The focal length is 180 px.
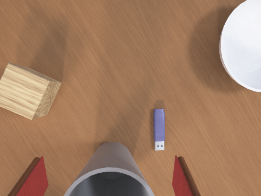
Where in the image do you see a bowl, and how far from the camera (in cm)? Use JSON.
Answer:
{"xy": [243, 44], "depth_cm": 24.3}

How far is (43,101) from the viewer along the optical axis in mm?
196

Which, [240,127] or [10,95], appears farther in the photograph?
[240,127]

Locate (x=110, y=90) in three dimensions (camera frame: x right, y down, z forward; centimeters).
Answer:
(-2.5, -1.0, 23.5)

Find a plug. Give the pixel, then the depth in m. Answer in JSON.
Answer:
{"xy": [159, 129], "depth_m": 0.235}

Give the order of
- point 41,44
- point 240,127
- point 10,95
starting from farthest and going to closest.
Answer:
point 240,127, point 41,44, point 10,95

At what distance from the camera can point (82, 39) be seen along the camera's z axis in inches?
9.07

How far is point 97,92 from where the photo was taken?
234 mm

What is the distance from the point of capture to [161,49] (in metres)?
0.24

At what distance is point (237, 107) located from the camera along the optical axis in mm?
250

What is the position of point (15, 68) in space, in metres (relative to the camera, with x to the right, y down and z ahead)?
(-0.115, -0.030, 0.184)

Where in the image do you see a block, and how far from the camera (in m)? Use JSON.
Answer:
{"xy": [27, 91], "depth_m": 0.185}

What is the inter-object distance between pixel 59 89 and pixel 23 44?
0.230ft

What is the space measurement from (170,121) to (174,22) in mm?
129

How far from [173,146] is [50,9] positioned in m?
0.23

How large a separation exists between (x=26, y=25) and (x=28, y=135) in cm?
13.6

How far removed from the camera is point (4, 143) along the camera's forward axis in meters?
0.23

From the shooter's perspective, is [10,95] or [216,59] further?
[216,59]

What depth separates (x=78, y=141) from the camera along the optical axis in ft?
0.77

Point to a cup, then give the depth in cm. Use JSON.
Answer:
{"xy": [110, 180], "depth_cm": 23.2}

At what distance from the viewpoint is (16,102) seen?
0.606 feet
